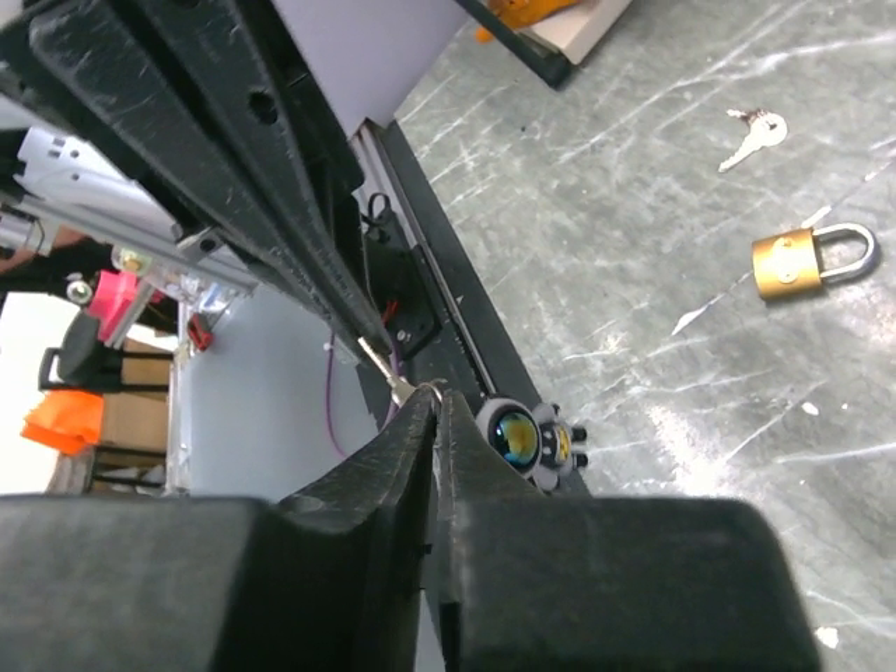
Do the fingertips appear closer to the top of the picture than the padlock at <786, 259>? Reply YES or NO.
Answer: NO
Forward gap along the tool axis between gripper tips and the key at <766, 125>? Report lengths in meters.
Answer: Roughly 0.248 meters
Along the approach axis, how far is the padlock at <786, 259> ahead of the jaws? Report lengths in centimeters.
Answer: Roughly 14.7 centimeters
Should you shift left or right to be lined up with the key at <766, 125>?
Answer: Right
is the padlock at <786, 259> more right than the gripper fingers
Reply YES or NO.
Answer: YES
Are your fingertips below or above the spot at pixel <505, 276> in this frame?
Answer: Below
